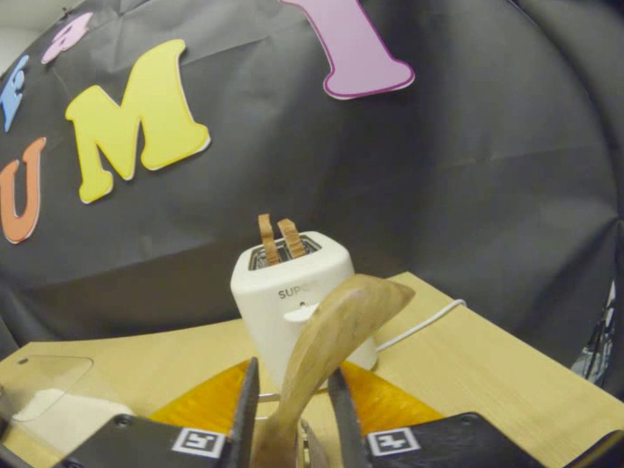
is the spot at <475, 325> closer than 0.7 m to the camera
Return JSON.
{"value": true}
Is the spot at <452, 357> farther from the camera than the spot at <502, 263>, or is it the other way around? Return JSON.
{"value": "spot at <502, 263>"}
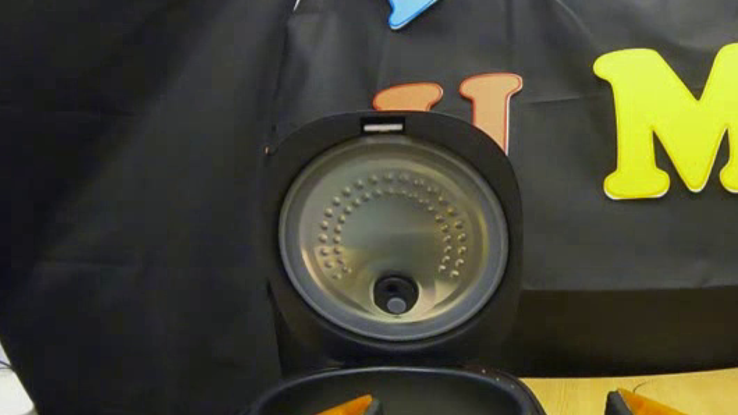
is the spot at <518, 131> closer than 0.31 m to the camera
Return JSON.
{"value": false}
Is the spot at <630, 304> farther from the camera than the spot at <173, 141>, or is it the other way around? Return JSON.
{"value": "spot at <173, 141>"}
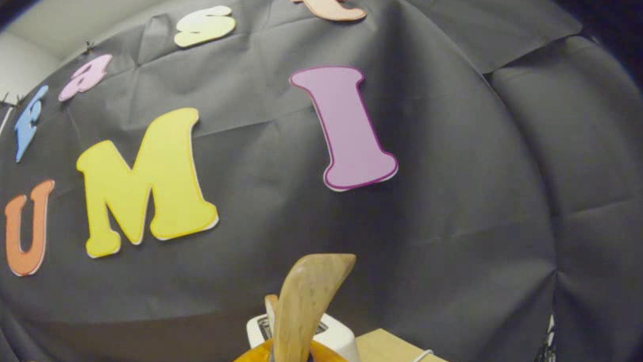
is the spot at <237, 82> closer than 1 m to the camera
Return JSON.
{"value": true}
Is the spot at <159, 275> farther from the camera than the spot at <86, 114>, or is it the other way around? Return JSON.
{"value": "spot at <86, 114>"}
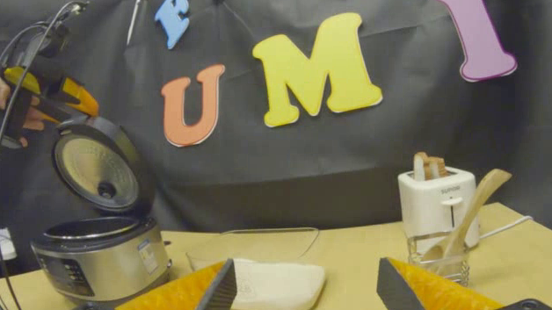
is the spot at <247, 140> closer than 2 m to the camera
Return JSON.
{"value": true}
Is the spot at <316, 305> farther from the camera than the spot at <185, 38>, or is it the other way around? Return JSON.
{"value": "spot at <185, 38>"}
